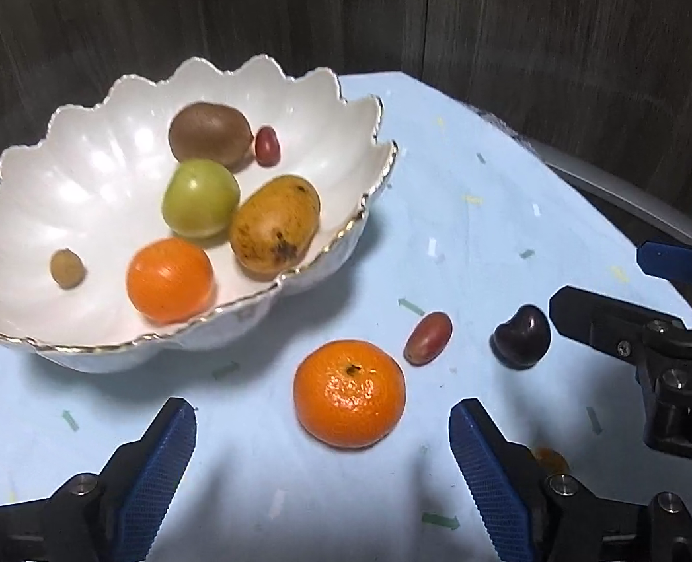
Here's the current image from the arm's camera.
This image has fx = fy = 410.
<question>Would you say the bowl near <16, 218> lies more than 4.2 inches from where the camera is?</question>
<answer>yes</answer>
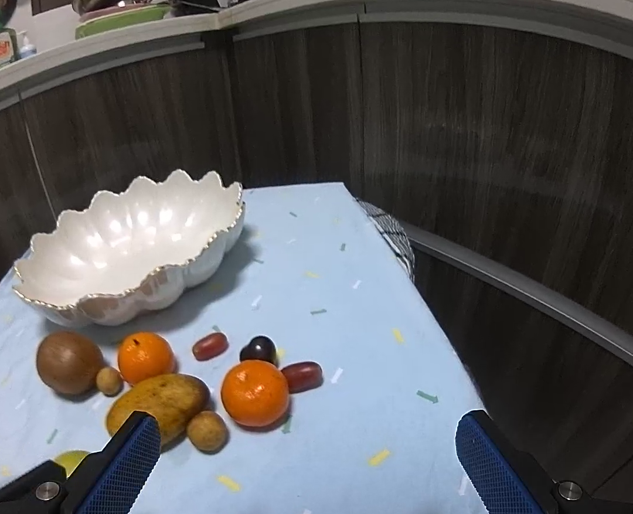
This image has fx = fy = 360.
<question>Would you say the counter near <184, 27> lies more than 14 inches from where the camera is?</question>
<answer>yes</answer>
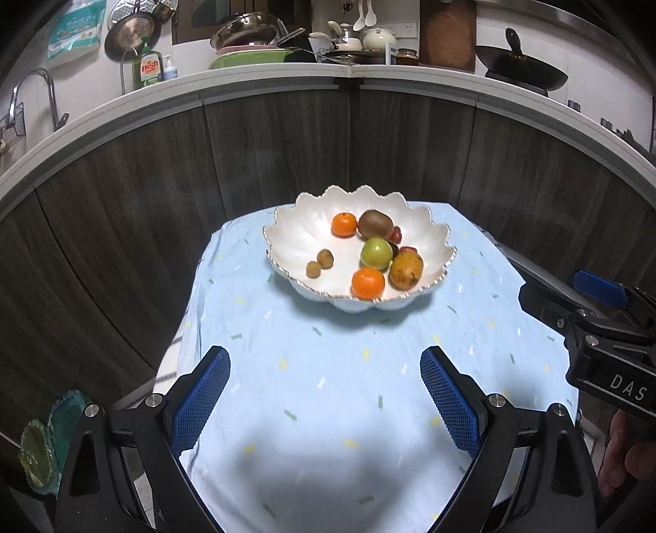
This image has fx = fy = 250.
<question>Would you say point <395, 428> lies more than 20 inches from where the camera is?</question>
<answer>no</answer>
